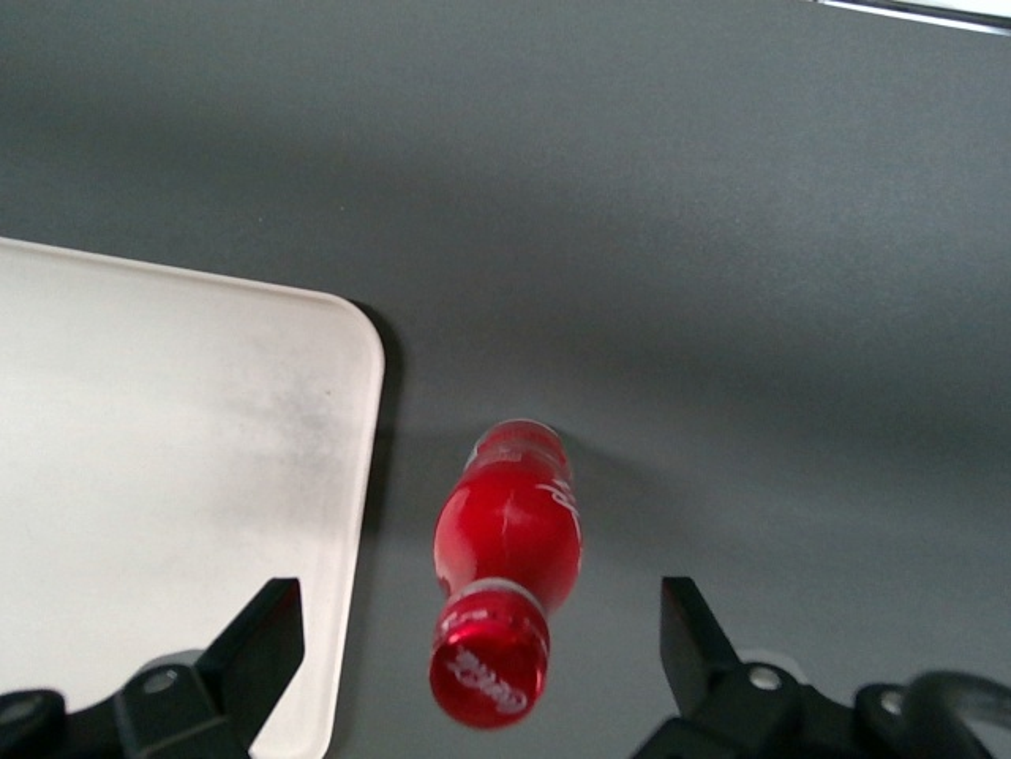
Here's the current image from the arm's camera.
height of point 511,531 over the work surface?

It's 135 mm up.

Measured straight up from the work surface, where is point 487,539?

It's 137 mm up.

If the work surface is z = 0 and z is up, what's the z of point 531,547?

It's 137 mm up.

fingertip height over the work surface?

The drop is 162 mm.

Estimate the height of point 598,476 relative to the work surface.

It's 0 mm up.

